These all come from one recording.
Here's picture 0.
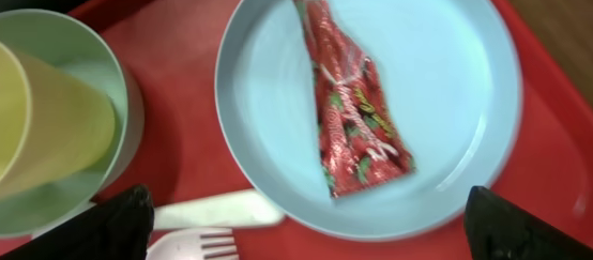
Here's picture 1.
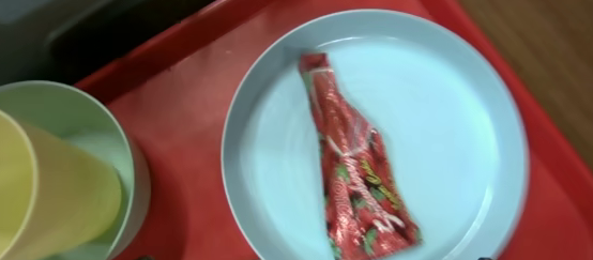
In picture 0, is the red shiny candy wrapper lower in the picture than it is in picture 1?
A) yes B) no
B)
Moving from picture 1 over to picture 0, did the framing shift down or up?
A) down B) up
A)
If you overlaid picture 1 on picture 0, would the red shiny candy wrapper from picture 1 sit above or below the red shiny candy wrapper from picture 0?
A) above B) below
B)
